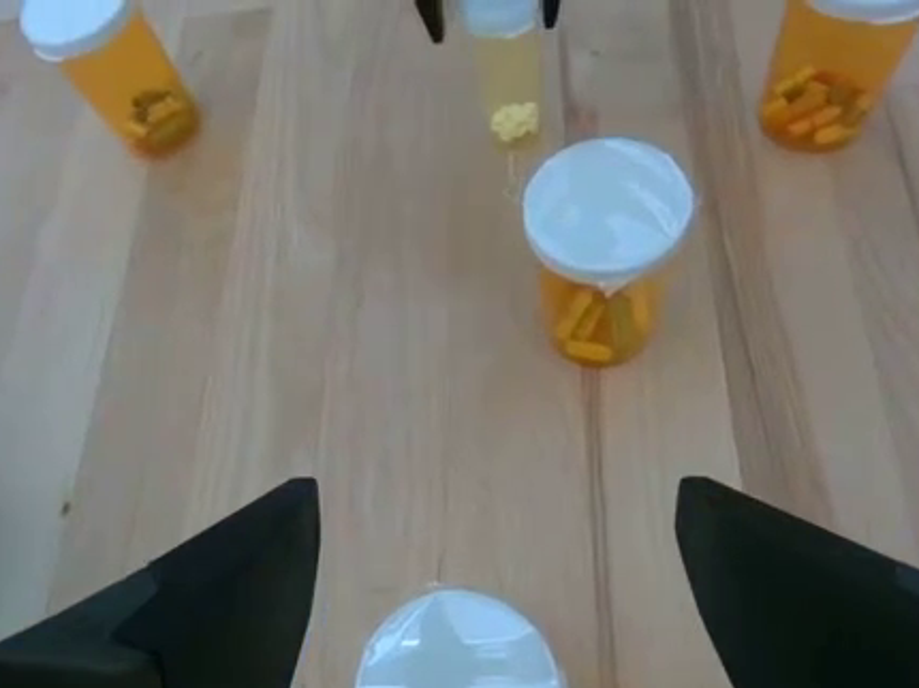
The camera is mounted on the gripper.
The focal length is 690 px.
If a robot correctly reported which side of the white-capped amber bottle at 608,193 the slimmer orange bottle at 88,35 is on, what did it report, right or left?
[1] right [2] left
[2]
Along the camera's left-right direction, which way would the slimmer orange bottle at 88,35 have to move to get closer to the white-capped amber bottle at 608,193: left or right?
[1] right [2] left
[1]
